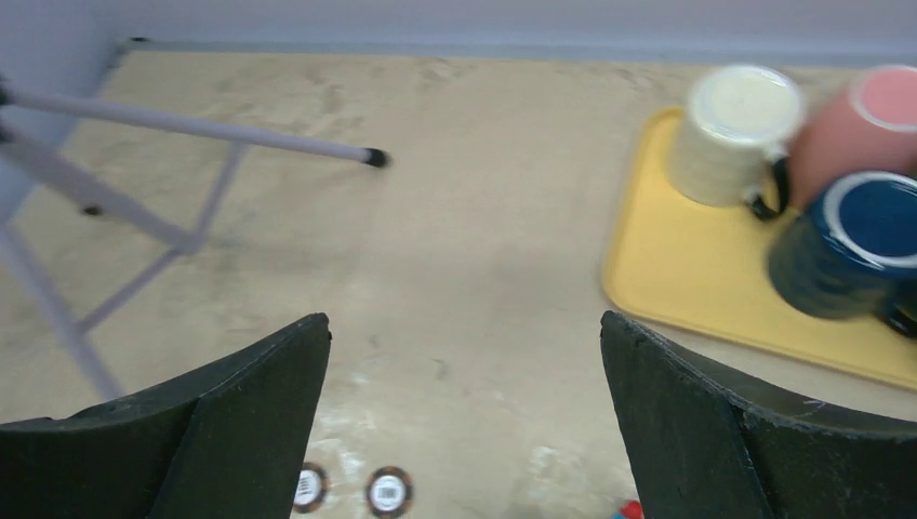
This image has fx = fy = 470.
**Reading the photo left to right like a line of English text, do you come to the blue mug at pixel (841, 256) after or before the photo's centre?**
After.

**Which way should the wrist camera pan, left or right, to bring the blue mug to the middle of the image?**
Right.

